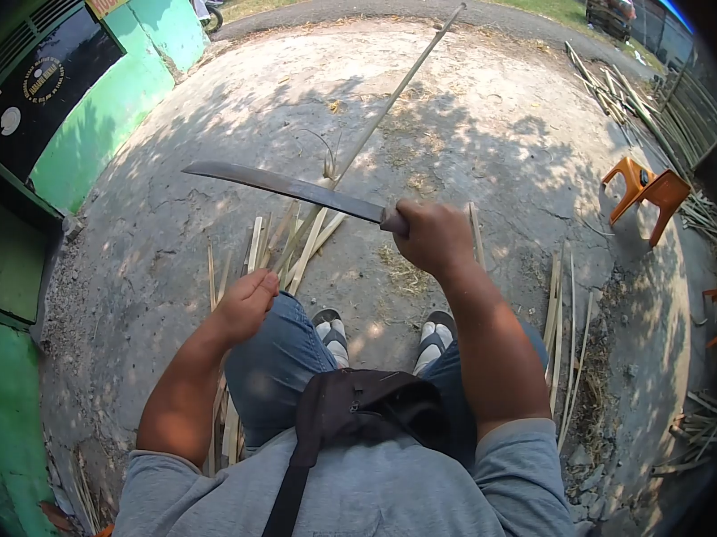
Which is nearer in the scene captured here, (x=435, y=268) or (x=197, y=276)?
(x=435, y=268)

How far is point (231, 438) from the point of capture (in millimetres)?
637

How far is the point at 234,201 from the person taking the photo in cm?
100.3

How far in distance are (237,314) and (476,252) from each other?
30.46 inches

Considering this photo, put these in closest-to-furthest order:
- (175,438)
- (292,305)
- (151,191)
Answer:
(175,438)
(292,305)
(151,191)

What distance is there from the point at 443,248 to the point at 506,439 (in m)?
0.243

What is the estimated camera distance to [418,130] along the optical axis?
1.074 meters

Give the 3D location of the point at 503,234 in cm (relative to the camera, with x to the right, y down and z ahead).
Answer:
(51.0, -11.9, 87.0)

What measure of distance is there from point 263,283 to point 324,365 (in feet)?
0.671

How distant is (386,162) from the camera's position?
1.019 metres

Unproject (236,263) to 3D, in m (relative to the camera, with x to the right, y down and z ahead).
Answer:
(-0.415, -0.017, 0.876)

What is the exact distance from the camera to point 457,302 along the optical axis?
32.3cm

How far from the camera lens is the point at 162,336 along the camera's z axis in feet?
2.518

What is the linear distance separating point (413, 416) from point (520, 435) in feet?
0.489

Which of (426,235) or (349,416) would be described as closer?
(349,416)

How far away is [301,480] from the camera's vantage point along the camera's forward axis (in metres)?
0.200

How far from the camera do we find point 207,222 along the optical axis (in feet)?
3.154

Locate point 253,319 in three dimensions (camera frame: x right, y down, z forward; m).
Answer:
(-0.122, 0.059, 0.300)

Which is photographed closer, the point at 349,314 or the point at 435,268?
the point at 435,268

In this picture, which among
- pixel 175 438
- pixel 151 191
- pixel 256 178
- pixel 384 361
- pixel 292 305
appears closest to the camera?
pixel 175 438

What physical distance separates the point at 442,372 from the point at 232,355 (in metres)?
0.341

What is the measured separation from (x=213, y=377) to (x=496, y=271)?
84.0 centimetres

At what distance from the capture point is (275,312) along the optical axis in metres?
0.423
